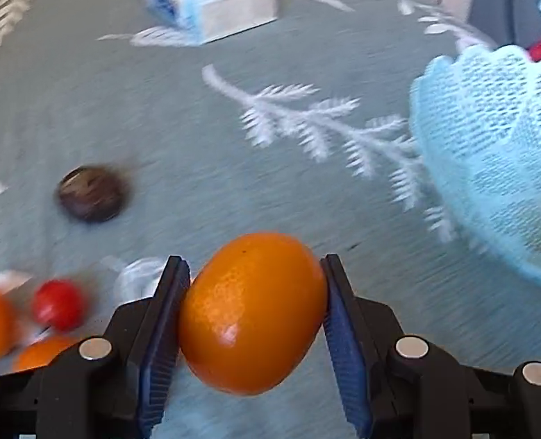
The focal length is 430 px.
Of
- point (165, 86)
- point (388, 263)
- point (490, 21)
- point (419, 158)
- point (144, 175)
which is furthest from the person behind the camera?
point (490, 21)

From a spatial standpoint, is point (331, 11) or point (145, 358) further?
point (331, 11)

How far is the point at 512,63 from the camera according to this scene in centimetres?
28.7

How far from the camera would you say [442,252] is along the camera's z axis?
0.24 meters

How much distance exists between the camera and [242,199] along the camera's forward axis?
262 millimetres

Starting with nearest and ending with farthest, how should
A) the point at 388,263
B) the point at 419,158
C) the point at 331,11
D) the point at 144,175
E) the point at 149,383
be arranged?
the point at 149,383
the point at 388,263
the point at 144,175
the point at 419,158
the point at 331,11

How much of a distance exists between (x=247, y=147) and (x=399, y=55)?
0.20 meters

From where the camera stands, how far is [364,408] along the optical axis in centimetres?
7.1

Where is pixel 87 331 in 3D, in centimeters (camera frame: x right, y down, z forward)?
(-9.2, 6.0, 20.2)

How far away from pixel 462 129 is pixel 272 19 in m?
0.23

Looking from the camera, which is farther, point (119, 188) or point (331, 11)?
point (331, 11)

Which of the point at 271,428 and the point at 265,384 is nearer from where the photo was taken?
the point at 265,384

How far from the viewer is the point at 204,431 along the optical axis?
0.17 m

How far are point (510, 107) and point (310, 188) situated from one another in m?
0.18

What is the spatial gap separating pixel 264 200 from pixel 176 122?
0.10 metres

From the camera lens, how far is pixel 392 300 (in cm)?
22.1

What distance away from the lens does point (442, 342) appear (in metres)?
0.21

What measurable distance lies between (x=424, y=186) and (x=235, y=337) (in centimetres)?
22.0

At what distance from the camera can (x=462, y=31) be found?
0.41 m

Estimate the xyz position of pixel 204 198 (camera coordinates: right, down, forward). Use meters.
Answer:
(-0.041, -0.013, 0.262)

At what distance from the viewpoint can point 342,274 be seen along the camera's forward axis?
4.27 inches

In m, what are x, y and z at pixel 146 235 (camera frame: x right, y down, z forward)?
(-0.072, 0.010, 0.242)

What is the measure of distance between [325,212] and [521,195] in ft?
0.47
